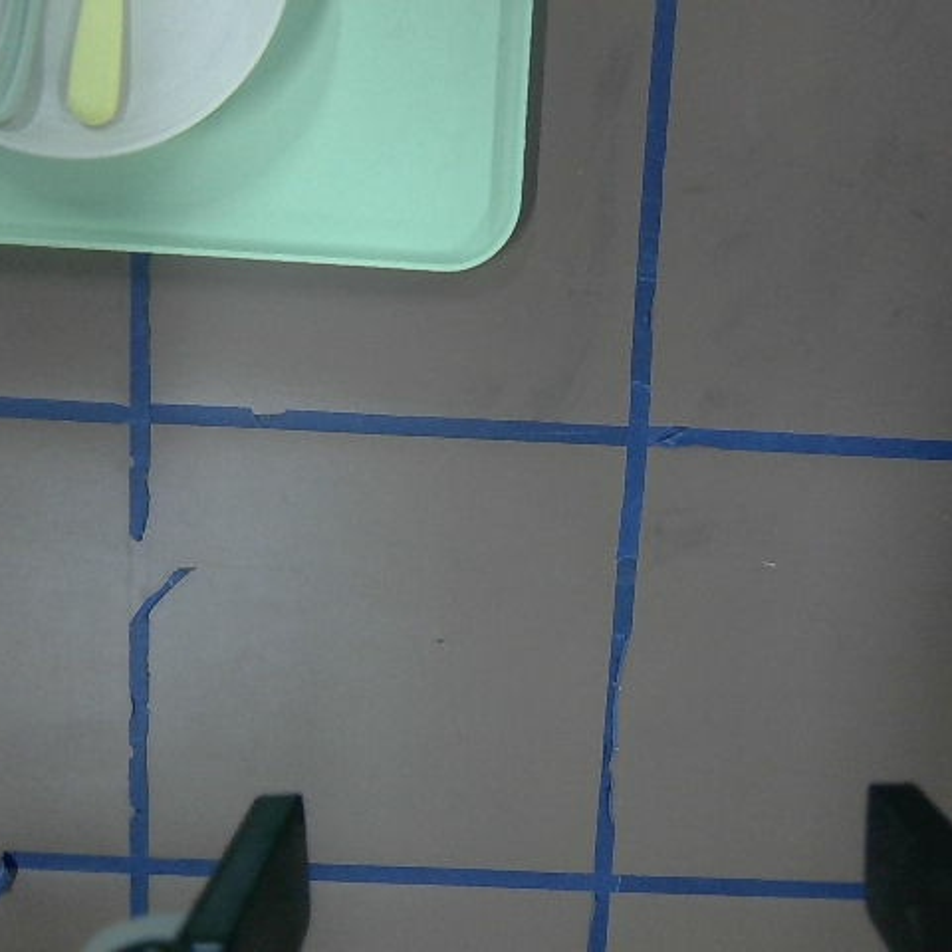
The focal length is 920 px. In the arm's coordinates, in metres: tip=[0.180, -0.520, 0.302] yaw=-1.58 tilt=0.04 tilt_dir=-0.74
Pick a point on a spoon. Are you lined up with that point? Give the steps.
Spoon: at (96, 80)
Where the gripper would land: (524, 552)
Offset right in the picture: about -0.192 m
Offset up in the picture: about 0.226 m
Picture right, in the arm's axes = (cos(yaw), sin(yaw)) = (cos(-1.58), sin(-1.58)) = (-0.009, -1.000)
Picture up, in the arm's axes = (-sin(yaw), cos(yaw)) = (1.000, -0.009)
Move = offset right * picture right + offset up * picture up = -0.192 * (-0.009, -1.000) + 0.226 * (1.000, -0.009) = (0.228, 0.190) m
Target = tip + move = (0.180, -0.520) + (0.228, 0.190) = (0.408, -0.330) m
Length of the move = sqrt(0.228^2 + 0.190^2) = 0.297 m
Lined up (within 0.02 m)? 0.297 >= 0.02, so no
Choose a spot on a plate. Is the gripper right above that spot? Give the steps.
Plate: at (193, 48)
Where the gripper would land: (524, 552)
Offset right in the picture: about -0.148 m
Offset up in the picture: about 0.241 m
Picture right, in the arm's axes = (cos(yaw), sin(yaw)) = (cos(-1.58), sin(-1.58)) = (-0.009, -1.000)
Picture up, in the arm's axes = (-sin(yaw), cos(yaw)) = (1.000, -0.009)
Move = offset right * picture right + offset up * picture up = -0.148 * (-0.009, -1.000) + 0.241 * (1.000, -0.009) = (0.242, 0.146) m
Target = tip + move = (0.180, -0.520) + (0.242, 0.146) = (0.422, -0.374) m
Length of the move = sqrt(0.242^2 + 0.146^2) = 0.283 m
Lined up (within 0.02 m)? 0.283 >= 0.02, so no
